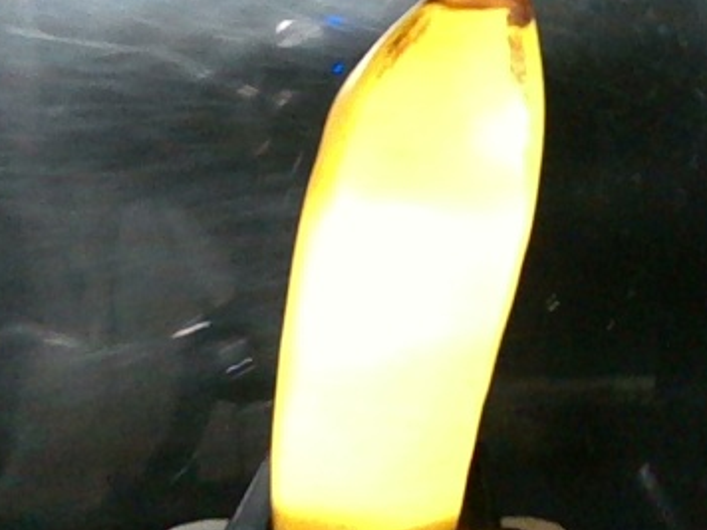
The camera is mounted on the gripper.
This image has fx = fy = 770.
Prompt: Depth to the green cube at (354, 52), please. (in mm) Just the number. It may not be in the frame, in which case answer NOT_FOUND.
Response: NOT_FOUND

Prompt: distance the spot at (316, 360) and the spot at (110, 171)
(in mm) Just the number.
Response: 98

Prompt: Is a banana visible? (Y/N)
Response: Y

